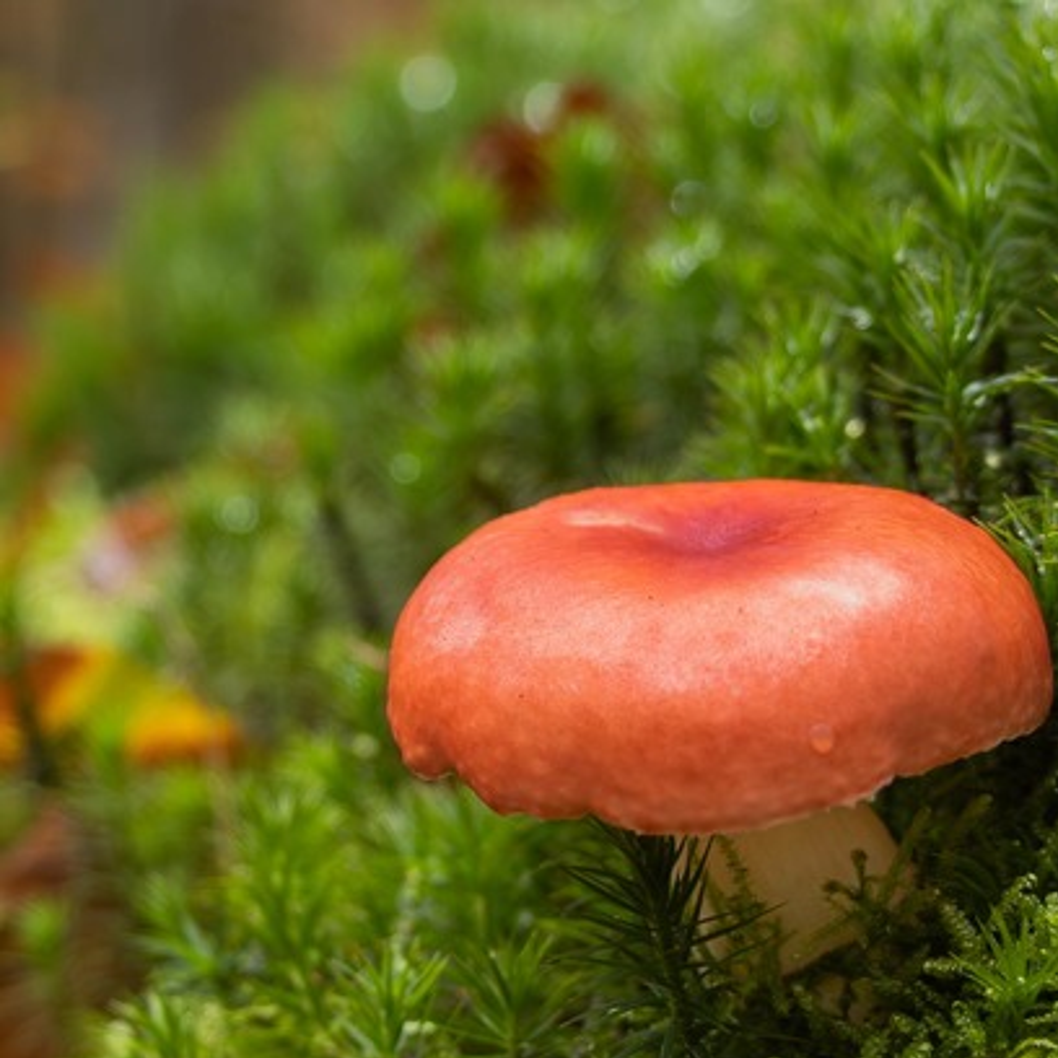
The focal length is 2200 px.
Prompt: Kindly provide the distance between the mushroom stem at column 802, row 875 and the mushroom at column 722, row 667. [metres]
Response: 0.042

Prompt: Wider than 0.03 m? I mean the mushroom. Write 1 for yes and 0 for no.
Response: 1

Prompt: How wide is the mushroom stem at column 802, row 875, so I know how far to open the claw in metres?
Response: 0.020

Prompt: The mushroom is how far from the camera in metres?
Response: 0.196

